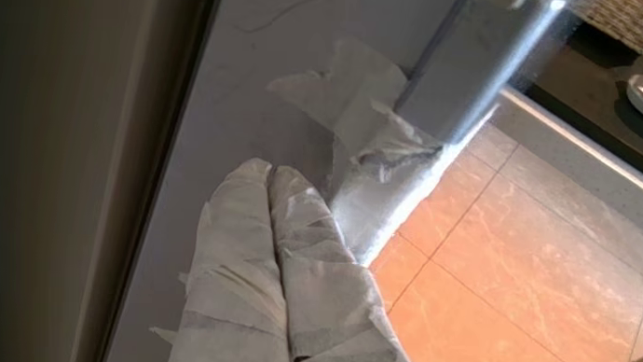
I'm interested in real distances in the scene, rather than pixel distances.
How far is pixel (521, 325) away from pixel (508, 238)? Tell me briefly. Looks like 0.29 m.
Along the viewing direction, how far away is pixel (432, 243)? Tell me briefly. The camera is 1.74 m from pixel (432, 243).
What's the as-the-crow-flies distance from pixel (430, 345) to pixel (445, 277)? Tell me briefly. My estimate is 0.23 m.
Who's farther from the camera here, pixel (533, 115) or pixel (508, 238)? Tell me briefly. pixel (508, 238)
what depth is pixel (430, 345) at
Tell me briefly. Pixel (430, 345) sits about 1.50 m away.
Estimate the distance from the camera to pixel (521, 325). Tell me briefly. About 1.65 m from the camera.
